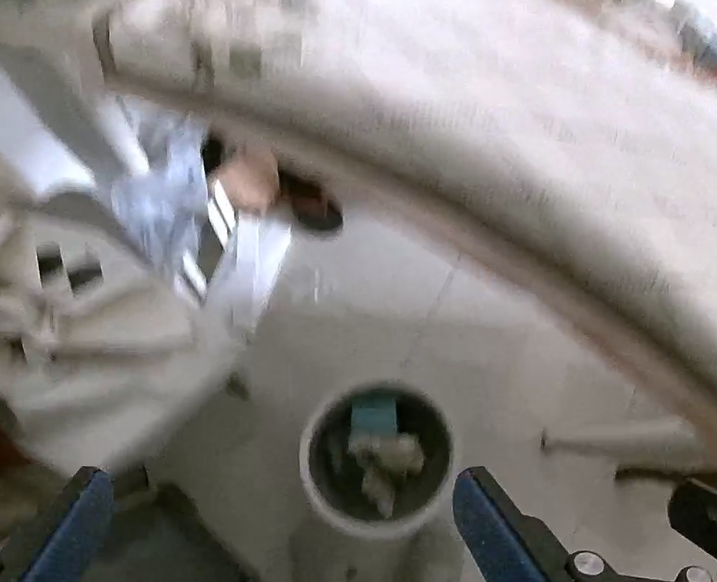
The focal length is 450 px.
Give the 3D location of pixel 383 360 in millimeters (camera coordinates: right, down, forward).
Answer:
(52, 140, 909)

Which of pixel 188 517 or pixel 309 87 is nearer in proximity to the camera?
pixel 309 87

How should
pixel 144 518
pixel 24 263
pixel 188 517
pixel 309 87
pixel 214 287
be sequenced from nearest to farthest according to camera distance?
pixel 309 87, pixel 24 263, pixel 144 518, pixel 188 517, pixel 214 287

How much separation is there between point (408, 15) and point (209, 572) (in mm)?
844

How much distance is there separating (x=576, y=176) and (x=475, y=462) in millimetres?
742

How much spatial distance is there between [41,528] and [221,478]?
0.826 meters

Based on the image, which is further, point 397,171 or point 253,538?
point 253,538

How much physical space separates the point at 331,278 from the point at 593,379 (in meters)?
0.657

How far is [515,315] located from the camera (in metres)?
0.971

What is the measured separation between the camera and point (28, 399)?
384 mm

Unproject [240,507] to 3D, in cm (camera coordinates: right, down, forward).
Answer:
(-22.3, 42.4, 78.1)

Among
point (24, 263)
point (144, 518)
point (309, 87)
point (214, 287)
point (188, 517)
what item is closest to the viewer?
point (309, 87)

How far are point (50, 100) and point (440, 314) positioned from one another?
0.839m

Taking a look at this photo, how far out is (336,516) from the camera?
57.7 centimetres

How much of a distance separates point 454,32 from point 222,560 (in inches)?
35.24

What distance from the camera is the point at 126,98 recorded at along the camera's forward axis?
33.4 cm

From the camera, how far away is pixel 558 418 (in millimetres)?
902

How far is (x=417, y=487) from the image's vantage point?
671 millimetres

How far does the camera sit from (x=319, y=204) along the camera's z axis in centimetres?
97.5

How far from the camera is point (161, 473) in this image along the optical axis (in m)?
0.784

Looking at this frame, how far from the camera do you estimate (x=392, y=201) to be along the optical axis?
29.9 cm

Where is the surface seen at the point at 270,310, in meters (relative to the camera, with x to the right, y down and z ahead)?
(-0.183, 0.041, 0.921)

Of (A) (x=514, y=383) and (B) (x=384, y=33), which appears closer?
(B) (x=384, y=33)
